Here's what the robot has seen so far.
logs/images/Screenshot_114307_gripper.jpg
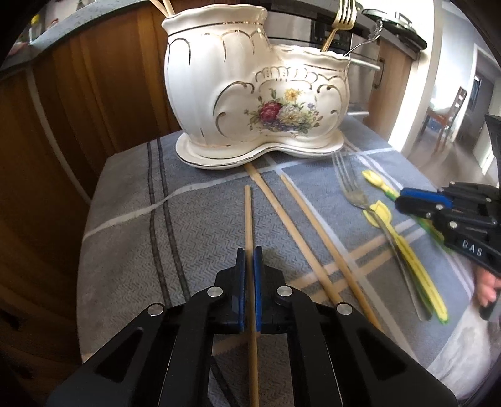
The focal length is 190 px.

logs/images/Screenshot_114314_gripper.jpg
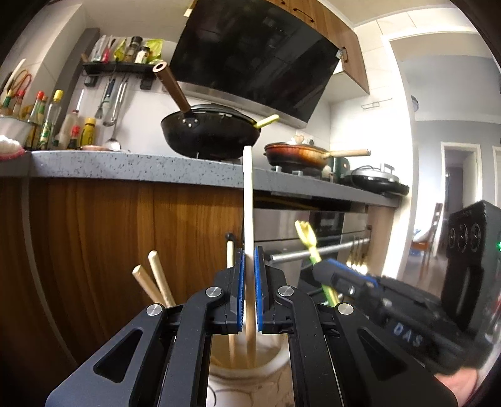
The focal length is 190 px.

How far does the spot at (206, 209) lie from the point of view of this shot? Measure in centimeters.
36.4
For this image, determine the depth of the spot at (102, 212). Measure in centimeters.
26.1
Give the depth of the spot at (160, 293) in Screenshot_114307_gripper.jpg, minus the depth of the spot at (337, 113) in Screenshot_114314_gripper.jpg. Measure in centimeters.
-116.9
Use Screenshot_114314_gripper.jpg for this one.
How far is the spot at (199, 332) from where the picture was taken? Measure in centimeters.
5.4
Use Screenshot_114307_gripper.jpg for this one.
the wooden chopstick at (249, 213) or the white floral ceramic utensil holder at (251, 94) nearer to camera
white floral ceramic utensil holder
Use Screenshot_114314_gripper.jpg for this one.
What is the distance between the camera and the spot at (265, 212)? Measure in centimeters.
43.6
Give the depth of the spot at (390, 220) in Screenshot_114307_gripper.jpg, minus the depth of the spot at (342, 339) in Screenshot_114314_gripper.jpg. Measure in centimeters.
9.1
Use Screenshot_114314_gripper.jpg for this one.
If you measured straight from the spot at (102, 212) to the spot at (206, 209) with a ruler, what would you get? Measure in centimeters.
20.0
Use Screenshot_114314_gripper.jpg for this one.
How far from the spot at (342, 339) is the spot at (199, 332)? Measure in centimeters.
5.0
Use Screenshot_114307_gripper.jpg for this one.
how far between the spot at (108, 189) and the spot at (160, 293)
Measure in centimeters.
14.4
